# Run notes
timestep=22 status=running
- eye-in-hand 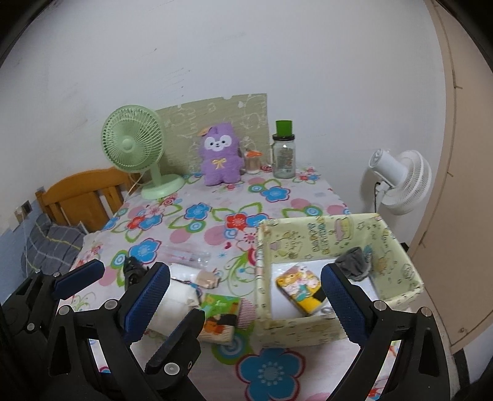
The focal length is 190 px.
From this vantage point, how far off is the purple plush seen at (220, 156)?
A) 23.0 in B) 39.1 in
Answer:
A
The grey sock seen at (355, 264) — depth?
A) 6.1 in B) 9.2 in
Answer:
B
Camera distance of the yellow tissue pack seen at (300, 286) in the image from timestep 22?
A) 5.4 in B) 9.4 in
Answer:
B
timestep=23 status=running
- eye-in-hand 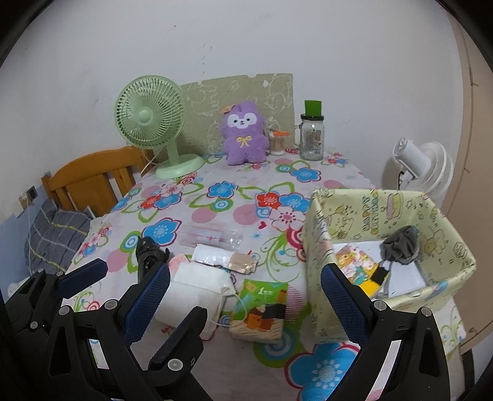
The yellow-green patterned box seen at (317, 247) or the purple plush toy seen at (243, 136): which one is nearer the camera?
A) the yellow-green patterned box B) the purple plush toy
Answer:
A
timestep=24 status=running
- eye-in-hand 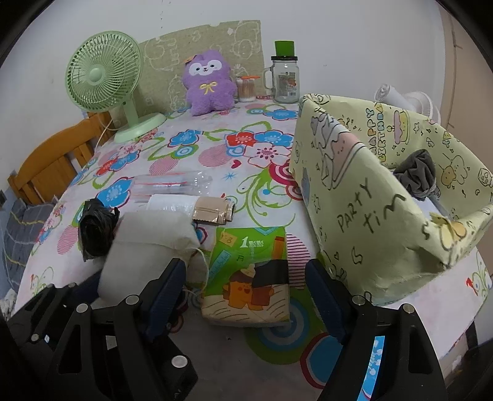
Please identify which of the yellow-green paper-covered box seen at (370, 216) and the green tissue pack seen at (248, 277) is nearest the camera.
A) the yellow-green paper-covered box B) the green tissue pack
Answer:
A
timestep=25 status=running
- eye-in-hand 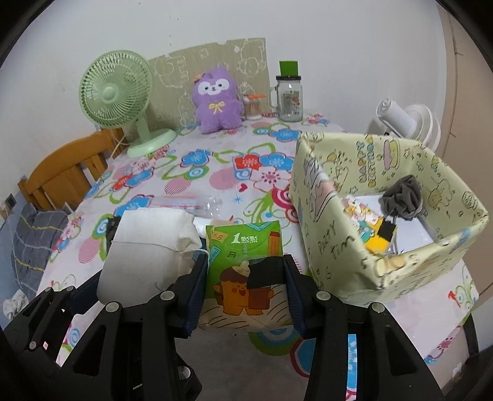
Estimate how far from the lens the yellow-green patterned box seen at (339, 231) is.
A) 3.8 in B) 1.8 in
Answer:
A
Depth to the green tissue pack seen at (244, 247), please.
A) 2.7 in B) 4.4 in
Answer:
B
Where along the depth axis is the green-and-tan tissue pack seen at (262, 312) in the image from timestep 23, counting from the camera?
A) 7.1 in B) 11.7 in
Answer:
A
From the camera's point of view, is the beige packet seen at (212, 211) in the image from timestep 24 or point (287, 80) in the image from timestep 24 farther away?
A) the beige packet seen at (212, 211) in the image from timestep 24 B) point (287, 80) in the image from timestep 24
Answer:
B
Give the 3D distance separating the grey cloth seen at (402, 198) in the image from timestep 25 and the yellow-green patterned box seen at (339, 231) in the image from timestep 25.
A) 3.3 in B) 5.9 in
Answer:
B
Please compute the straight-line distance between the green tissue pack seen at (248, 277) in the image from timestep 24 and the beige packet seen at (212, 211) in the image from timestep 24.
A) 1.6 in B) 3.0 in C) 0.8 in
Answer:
B
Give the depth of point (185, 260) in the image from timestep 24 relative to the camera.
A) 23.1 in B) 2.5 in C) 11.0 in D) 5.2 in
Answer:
D
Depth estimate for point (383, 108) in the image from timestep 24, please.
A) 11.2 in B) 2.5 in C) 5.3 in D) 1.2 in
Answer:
C
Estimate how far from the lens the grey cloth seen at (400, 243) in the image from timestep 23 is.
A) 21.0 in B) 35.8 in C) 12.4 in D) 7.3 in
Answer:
D
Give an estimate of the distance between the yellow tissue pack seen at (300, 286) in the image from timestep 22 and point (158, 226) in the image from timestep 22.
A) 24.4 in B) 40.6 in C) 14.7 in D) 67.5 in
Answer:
C
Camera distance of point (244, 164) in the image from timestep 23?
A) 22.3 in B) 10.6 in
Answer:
A
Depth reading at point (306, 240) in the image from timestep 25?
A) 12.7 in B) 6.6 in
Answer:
B
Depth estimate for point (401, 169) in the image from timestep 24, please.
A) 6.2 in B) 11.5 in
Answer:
A
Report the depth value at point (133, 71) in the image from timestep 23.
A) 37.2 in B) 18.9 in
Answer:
B
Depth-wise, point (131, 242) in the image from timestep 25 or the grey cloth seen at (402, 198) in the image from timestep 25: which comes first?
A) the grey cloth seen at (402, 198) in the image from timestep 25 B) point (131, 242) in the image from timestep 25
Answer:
B
